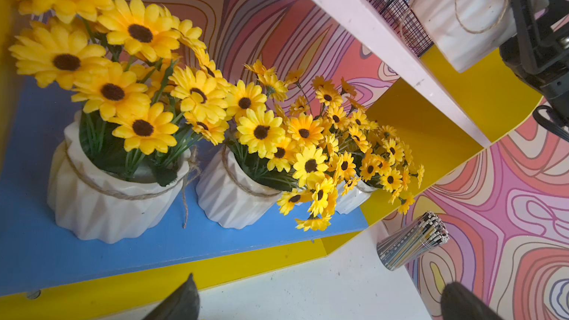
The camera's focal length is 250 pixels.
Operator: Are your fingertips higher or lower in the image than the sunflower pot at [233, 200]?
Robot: Lower.
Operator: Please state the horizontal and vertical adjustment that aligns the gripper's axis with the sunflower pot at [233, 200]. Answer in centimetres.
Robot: Left 9.1 cm, down 7.5 cm.
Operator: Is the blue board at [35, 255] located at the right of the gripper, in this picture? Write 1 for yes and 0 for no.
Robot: 0
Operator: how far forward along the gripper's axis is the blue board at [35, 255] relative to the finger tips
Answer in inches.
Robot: 2.8 in.
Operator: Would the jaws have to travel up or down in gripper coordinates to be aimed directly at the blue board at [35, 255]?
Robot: Down.
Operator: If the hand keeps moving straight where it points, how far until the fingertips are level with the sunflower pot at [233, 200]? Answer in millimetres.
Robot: 157 mm.
